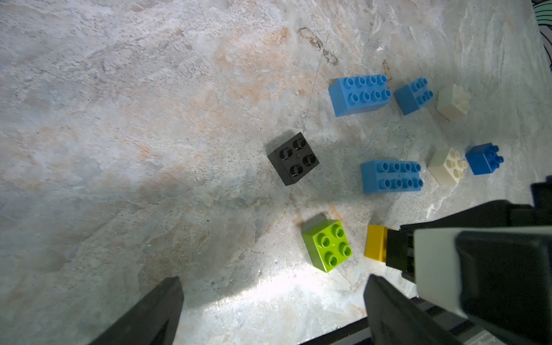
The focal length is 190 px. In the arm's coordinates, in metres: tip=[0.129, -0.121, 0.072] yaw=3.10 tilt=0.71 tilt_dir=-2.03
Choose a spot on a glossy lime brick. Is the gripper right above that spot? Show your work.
Glossy lime brick: at (327, 245)
Where the gripper would land: (245, 255)
Offset right in the picture: about 0.065 m
Offset up in the picture: about 0.008 m
Picture right, in the arm's axes = (cos(yaw), sin(yaw)) = (cos(3.10), sin(3.10)) = (-0.999, 0.042)
Picture up, in the arm's axes = (-sin(yaw), cos(yaw)) = (-0.042, -0.999)
Move = offset right * picture right + offset up * picture up = 0.065 * (-0.999, 0.042) + 0.008 * (-0.042, -0.999) = (-0.065, -0.005) m
New position = tip + move = (0.129, -0.121) + (-0.065, -0.005) = (0.064, -0.126) m
Distance to move = sqrt((-0.065)^2 + (-0.005)^2) = 0.065 m
Lined up (within 0.02 m)? 0.065 >= 0.02, so no
